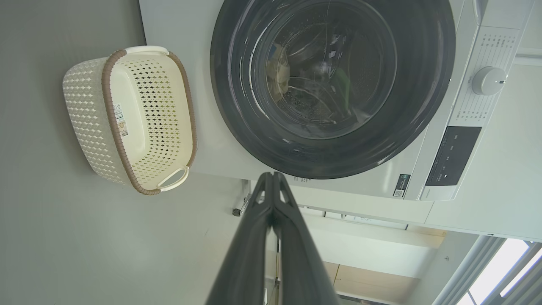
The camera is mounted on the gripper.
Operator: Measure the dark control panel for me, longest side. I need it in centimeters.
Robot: 14.4 centimetres
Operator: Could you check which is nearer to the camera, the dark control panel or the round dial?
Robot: the round dial
